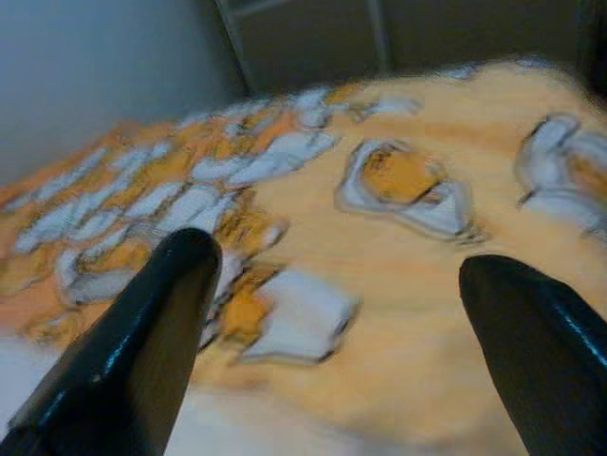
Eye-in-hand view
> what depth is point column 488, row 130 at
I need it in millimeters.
It's 505 mm away.
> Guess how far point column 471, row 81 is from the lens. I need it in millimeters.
That's 657 mm.
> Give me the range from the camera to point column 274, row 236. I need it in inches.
About 18.7 in from the camera.
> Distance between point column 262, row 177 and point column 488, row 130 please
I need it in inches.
I get 13.1 in.
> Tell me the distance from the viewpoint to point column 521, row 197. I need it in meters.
I'd estimate 0.408 m.
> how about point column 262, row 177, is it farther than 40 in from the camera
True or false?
false
